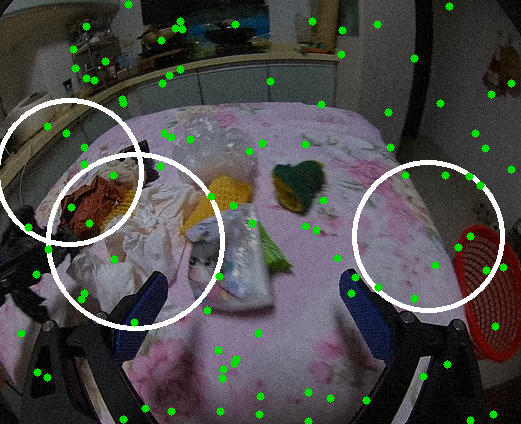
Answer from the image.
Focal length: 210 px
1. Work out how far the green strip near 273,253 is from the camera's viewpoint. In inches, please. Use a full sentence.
From the lens, the green strip near 273,253 is about 6.2 inches away.
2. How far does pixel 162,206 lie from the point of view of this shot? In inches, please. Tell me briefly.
The range from the camera to pixel 162,206 is 7.9 inches.
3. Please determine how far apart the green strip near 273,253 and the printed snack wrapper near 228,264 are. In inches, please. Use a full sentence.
From the green strip near 273,253 to the printed snack wrapper near 228,264 it is 1.5 inches.
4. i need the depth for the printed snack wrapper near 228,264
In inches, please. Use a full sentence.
Measured from the camera, the printed snack wrapper near 228,264 is 5.2 inches away.
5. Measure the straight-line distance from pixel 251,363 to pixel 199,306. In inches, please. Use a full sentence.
The vector from pixel 251,363 to pixel 199,306 has a length of 2.3 inches.
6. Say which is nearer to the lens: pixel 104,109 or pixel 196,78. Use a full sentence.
Comparing how far pixel 104,109 and pixel 196,78 are from the camera, the nearer is pixel 104,109.
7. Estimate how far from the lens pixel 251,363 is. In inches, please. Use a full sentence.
The distance between the camera and pixel 251,363 comes out to 4.6 inches.
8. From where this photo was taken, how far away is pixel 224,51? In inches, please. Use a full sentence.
In this image, the depth of pixel 224,51 is roughly 40.8 inches.
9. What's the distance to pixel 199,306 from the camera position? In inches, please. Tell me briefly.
The scene depth at pixel 199,306 is 5.8 inches.
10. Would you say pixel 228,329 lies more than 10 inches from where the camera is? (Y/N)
N
